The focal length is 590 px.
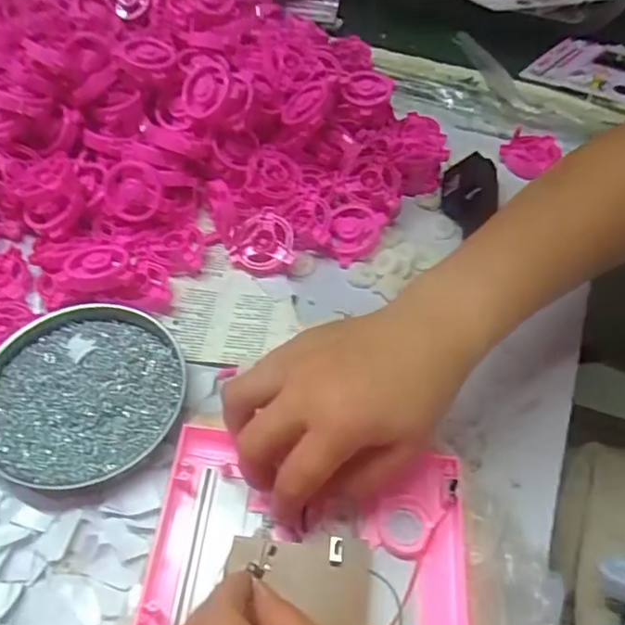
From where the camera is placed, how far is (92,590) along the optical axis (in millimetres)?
322

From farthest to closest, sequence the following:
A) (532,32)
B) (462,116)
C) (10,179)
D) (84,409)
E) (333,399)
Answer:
(532,32)
(462,116)
(10,179)
(84,409)
(333,399)

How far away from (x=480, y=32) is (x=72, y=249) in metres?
0.53

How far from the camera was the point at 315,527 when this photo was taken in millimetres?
331

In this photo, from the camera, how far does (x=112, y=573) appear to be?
0.33 metres

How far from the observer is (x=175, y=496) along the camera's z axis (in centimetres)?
33.4

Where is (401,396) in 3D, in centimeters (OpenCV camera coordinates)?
(4.4, 4.2, 29.9)

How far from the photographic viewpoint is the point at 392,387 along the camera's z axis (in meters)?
0.30

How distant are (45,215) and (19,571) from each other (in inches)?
10.46

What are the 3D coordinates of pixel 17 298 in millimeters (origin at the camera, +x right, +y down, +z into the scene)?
(-224, -11, 432)

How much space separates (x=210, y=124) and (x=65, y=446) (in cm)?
28.4

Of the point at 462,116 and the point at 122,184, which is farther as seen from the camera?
the point at 462,116

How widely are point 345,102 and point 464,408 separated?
302mm

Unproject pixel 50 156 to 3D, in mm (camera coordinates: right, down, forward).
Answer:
(-219, -131, 479)

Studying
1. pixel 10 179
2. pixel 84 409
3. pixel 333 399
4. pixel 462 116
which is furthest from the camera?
pixel 462 116

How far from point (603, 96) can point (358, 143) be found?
0.921 feet

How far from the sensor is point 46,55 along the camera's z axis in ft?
1.55

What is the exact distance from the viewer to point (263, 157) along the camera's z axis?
50.9 cm

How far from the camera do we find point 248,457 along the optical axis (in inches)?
11.93

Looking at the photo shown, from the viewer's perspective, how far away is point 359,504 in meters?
0.33

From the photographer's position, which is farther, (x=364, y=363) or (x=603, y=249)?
(x=603, y=249)
